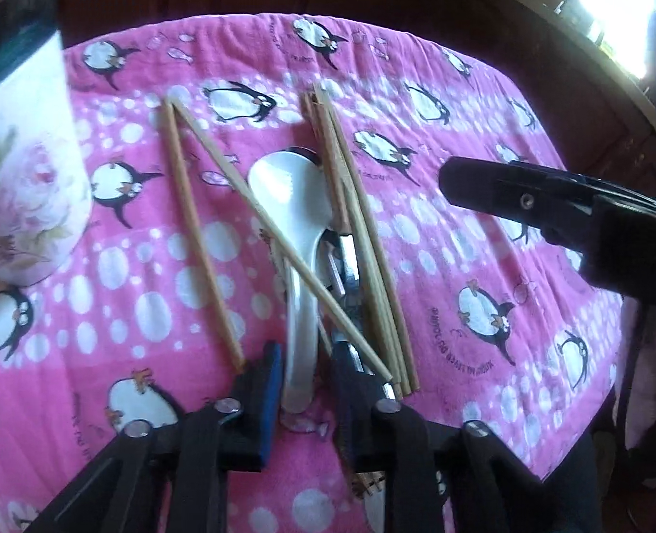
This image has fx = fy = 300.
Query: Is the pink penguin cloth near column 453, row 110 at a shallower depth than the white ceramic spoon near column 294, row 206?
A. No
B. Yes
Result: A
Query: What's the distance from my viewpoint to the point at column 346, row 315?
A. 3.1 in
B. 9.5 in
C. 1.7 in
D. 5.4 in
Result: D
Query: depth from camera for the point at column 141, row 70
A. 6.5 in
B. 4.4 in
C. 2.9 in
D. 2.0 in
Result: A
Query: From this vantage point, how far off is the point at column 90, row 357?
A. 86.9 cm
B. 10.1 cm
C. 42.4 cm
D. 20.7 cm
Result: B
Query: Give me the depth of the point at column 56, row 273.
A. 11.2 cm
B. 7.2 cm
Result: A
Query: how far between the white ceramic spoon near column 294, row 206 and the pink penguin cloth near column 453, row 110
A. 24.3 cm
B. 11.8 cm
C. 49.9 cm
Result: A
